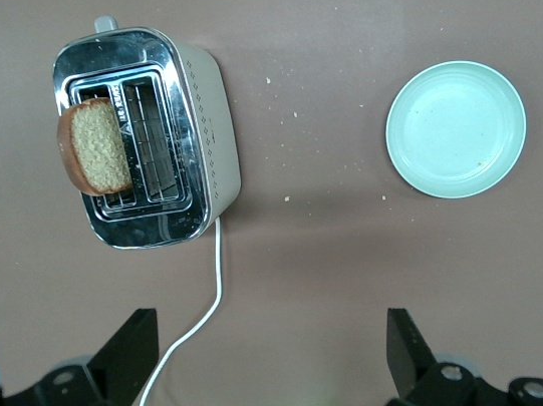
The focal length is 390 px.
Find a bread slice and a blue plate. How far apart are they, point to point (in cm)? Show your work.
Bread slice: pixel (92, 152), depth ≈ 41.4 cm
Blue plate: pixel (457, 122), depth ≈ 57.3 cm
Difference in the image plane ≈ 45.7 cm
Depth difference = 57.3 − 41.4 = 15.9 cm
Distance = √(difference in the image plane² + depth difference²) = √(45.7² + 15.9²) = 48.4 cm
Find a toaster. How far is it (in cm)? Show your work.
Pixel: (162, 84)
Edge pixels: (123, 28), (177, 242)
Size in pixels = √((177 − 123)² + (242 − 28)²) = 221 px
Physical size ≈ 24.3 cm
Distance = focal length × physical size ÷ size in pixels = 390 × 24.3 ÷ 221 = 42.9 cm
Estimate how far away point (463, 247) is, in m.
0.610
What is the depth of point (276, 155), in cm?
60.8
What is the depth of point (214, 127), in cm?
49.8
